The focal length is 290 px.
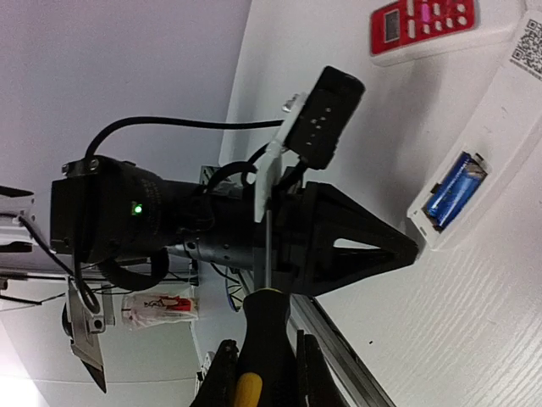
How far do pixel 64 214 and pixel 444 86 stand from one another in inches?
9.66

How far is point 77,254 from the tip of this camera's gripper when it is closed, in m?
0.105

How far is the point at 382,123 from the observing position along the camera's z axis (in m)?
0.217

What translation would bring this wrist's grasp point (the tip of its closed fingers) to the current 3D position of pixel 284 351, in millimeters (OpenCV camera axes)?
(7, -7, -11)

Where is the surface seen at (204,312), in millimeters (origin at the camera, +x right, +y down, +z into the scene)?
(-154, 277, 699)

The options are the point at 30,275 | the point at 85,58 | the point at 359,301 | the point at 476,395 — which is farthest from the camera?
the point at 30,275

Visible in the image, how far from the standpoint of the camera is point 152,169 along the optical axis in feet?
2.048

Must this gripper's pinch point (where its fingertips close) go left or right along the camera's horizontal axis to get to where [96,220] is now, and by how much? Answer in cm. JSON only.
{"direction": "left", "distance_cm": 8.2}

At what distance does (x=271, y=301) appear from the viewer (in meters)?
0.100

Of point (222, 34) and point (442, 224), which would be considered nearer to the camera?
point (442, 224)

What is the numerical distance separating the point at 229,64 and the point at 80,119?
1.135 ft

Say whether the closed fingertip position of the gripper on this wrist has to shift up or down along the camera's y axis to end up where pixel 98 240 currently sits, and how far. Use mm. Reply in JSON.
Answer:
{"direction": "up", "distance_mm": 34}

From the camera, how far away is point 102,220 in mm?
125

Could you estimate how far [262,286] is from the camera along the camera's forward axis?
0.518 feet

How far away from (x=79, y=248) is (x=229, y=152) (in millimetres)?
483

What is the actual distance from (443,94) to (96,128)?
0.622 meters

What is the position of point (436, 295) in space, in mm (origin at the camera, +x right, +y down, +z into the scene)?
(114, 61, 164)

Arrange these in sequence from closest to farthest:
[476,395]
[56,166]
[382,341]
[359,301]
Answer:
[476,395], [382,341], [359,301], [56,166]

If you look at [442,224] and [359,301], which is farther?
[359,301]

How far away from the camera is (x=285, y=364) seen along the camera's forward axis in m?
0.078

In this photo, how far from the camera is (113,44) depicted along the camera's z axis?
480mm

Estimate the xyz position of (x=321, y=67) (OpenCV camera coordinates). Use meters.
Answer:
(0.063, -0.152, 0.297)

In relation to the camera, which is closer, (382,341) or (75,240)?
(75,240)

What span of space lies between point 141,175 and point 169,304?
69.2cm

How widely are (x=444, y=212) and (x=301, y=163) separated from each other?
8.9cm

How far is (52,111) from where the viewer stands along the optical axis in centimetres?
48.6

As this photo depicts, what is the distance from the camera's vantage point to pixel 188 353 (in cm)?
138.7
